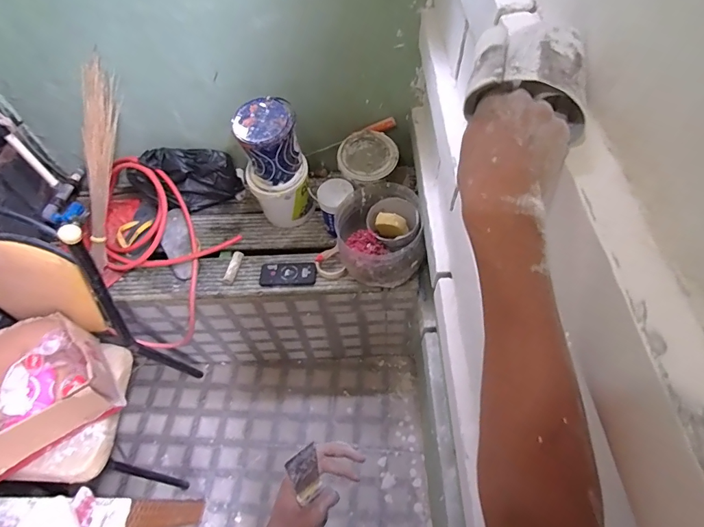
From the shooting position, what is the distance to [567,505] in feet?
0.830

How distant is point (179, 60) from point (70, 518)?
1.149 meters

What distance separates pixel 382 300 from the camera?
1270 mm

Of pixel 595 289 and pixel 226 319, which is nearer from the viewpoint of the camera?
pixel 595 289

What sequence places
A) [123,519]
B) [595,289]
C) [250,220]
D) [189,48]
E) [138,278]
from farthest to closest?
[250,220] → [138,278] → [189,48] → [123,519] → [595,289]

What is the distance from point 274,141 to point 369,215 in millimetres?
319

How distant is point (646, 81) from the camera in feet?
0.944

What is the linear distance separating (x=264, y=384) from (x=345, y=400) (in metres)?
0.314

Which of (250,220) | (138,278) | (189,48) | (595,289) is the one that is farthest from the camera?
(250,220)

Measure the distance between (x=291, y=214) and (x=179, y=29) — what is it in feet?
1.837

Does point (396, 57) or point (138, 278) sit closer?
point (396, 57)

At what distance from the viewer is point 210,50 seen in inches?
43.45

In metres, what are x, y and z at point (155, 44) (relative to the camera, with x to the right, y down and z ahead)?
(-0.501, -0.561, 1.080)

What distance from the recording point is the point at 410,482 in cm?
137.5

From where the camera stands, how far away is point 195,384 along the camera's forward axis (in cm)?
159.0

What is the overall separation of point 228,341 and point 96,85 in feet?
2.751

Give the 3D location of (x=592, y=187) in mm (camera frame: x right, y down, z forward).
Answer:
(181, -57, 305)

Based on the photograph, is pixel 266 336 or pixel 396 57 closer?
pixel 396 57

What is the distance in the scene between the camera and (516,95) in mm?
311

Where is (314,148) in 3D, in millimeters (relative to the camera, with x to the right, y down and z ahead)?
(-118, -363, 1320)

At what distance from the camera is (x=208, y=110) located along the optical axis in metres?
1.230

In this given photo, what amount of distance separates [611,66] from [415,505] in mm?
1377

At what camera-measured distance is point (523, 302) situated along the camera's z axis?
27.3 cm
